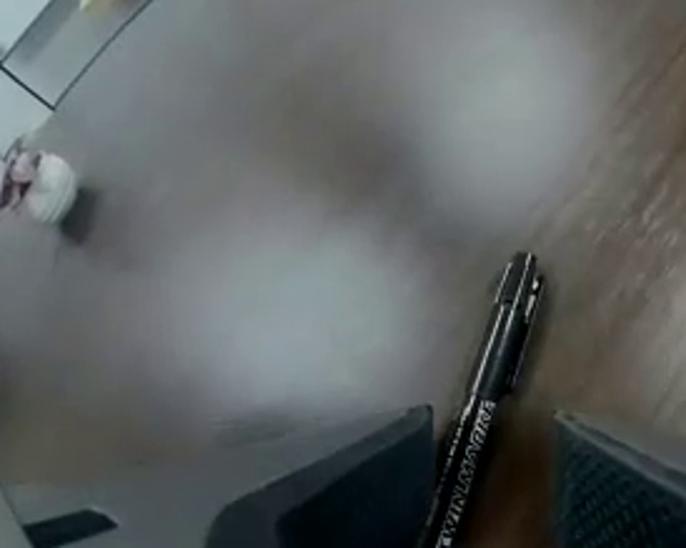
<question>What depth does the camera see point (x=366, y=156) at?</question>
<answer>18.1 cm.</answer>
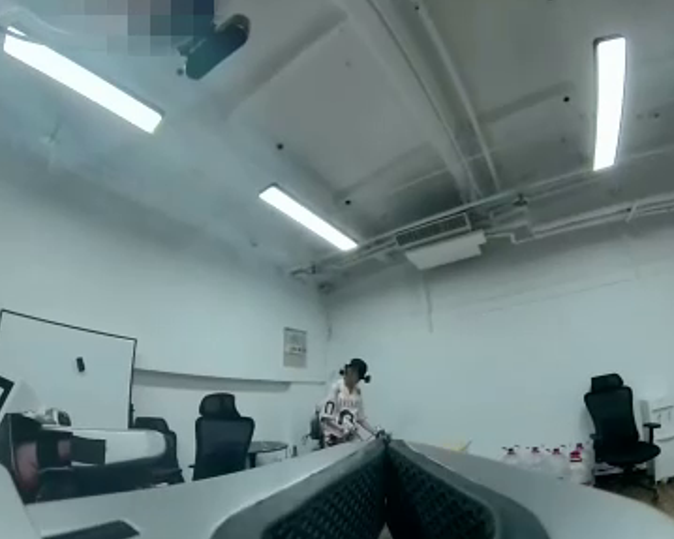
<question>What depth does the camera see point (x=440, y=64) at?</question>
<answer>206.1 cm.</answer>
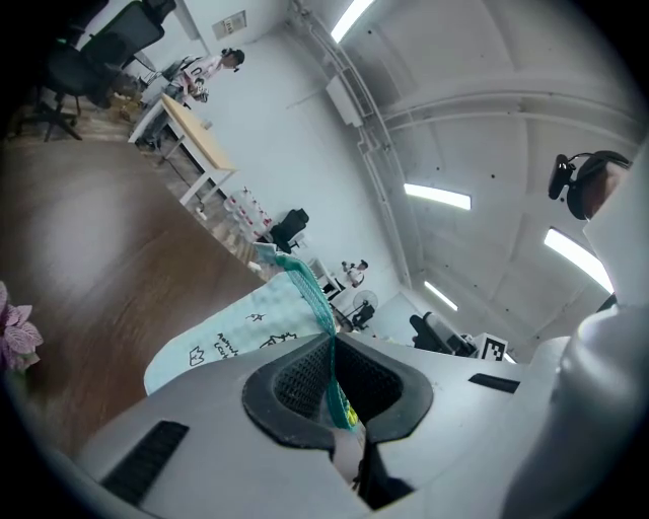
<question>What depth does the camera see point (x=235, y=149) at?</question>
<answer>229.4 cm.</answer>
